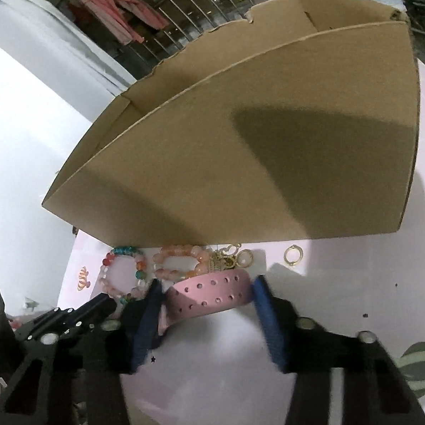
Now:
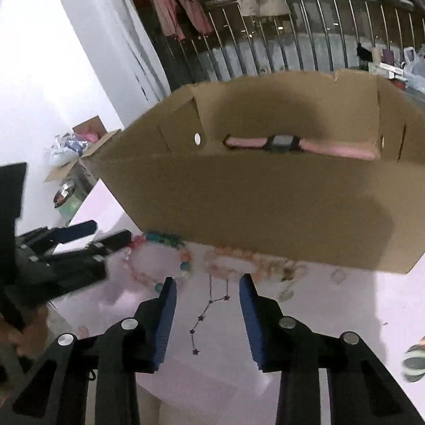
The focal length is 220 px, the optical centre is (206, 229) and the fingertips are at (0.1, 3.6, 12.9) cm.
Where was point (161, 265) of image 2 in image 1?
[126, 277]
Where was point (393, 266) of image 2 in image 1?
[372, 223]
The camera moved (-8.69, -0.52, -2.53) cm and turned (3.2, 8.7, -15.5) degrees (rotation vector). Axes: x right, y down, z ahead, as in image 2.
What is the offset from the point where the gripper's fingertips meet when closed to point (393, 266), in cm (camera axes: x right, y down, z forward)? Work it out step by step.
Same point in image 1: (372, 223)
Lens distortion: too large to triangulate
Estimated depth ≈ 13.8 cm
Right of the camera ≈ 16.2 cm
Down from the camera ≈ 3.2 cm
Offset = (right, down, depth) − fingertips = (16.2, 3.2, 13.8) − (0.1, 3.6, 12.9) = (16.1, -0.4, 0.9) cm
Between the fingers? no
